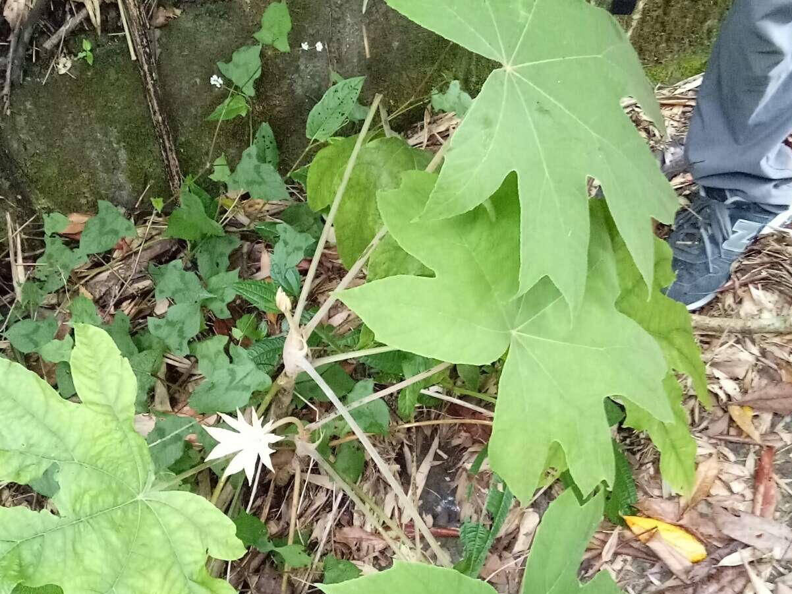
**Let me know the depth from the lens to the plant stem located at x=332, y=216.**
Looks like 37 in.

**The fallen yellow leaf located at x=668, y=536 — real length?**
Looks like 5 in.

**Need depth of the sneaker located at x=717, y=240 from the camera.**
48 in from the camera.

